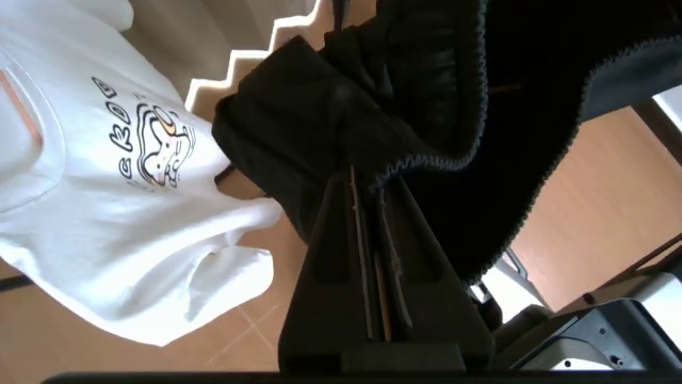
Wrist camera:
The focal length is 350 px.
Point 208,86 or point 85,244, farther from camera? -> point 208,86
Which one's nearer, point 642,220 or point 548,349? -> point 548,349
Which of point 250,31 or point 168,320 is the shorter distance from the camera? -> point 168,320
